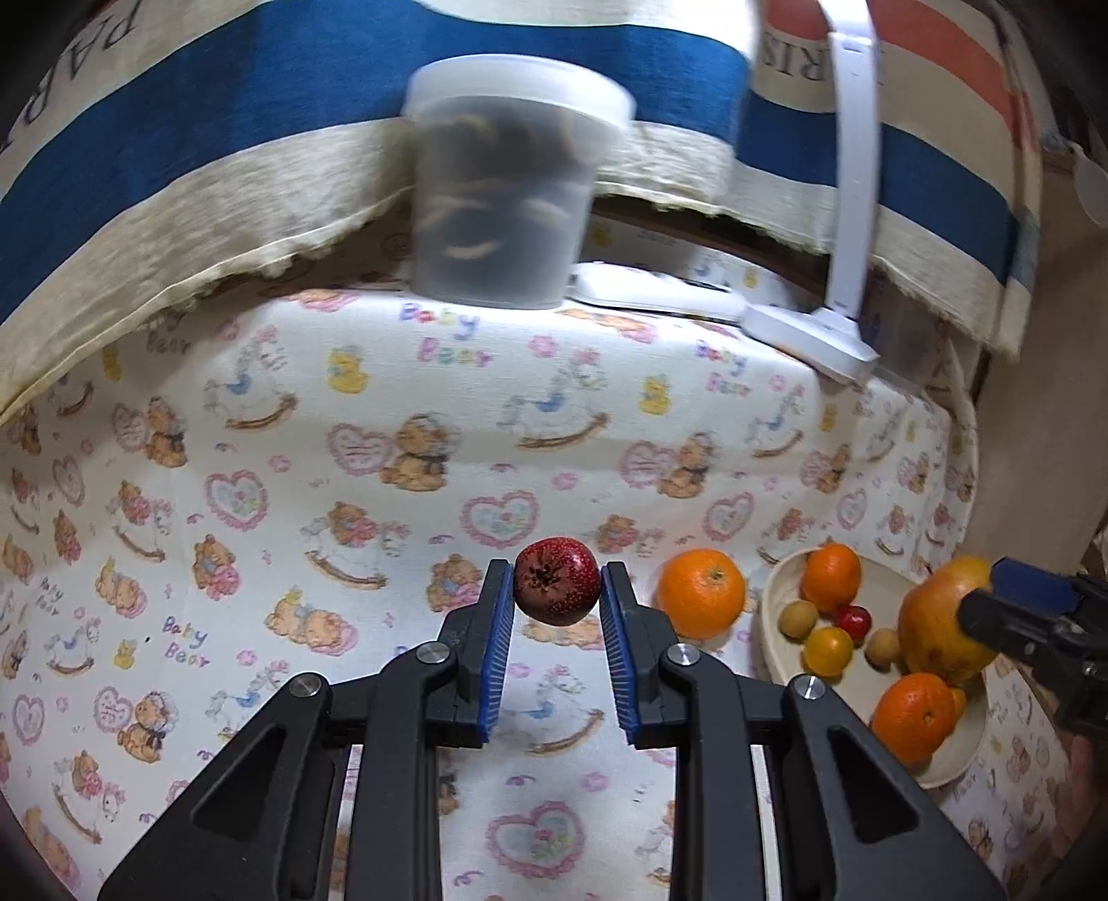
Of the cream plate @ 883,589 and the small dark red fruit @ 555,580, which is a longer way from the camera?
the cream plate

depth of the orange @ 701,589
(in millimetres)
197 millimetres

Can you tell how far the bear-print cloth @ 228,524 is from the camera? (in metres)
0.164 metres

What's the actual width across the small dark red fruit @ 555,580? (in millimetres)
24 millimetres

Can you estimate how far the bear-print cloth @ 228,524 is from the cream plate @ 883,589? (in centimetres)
42.2 centimetres

